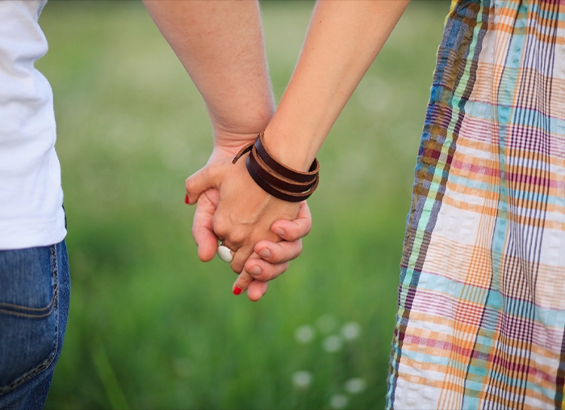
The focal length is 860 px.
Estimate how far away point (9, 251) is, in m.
0.631
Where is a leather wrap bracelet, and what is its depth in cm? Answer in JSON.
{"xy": [278, 174], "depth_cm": 78.7}
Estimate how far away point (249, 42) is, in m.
0.773
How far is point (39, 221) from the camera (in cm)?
64.9
